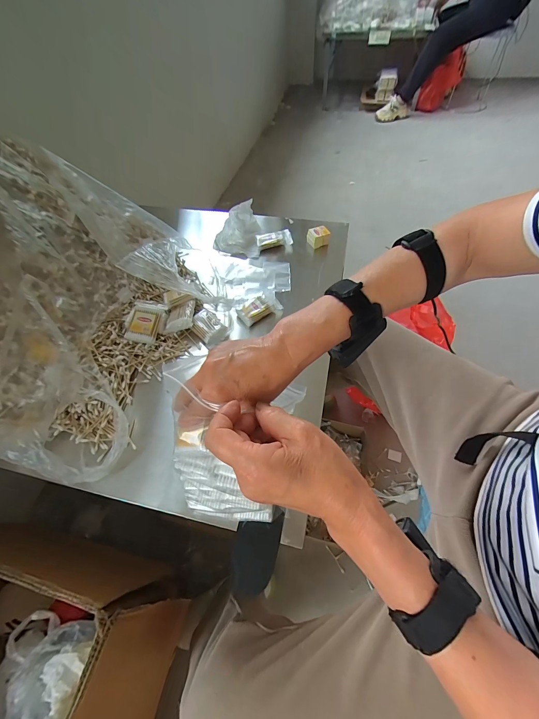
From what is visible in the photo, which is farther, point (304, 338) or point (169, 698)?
point (169, 698)

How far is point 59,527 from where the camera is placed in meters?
0.849

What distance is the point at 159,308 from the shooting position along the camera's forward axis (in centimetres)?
60.8

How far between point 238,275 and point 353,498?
23.58 inches

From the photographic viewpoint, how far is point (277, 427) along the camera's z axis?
0.250m

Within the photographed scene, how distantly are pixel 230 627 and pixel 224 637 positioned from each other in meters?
0.015

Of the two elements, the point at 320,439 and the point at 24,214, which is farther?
the point at 24,214

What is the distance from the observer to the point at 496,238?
263mm

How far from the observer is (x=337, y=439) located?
0.932 metres

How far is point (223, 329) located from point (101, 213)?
35.6 cm

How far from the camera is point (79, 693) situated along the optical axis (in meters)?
0.385

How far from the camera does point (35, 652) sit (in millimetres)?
485

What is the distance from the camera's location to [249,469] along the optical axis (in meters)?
0.219

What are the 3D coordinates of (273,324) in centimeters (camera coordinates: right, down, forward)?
(0.9, -7.8, 65.9)

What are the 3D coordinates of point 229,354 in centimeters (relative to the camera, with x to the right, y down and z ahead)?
(-4.0, -0.5, 29.8)

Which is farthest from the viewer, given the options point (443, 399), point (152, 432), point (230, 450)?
point (152, 432)

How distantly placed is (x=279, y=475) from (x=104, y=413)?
1.382 ft

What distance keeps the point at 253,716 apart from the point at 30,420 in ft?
1.590

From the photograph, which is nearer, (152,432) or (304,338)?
(304,338)

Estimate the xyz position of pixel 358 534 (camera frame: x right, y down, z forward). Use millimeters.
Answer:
(65, 127, 218)

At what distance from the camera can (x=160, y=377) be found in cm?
56.8

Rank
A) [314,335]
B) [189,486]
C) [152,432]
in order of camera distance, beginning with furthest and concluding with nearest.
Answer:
[152,432], [189,486], [314,335]

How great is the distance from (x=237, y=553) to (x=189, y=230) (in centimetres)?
84.3
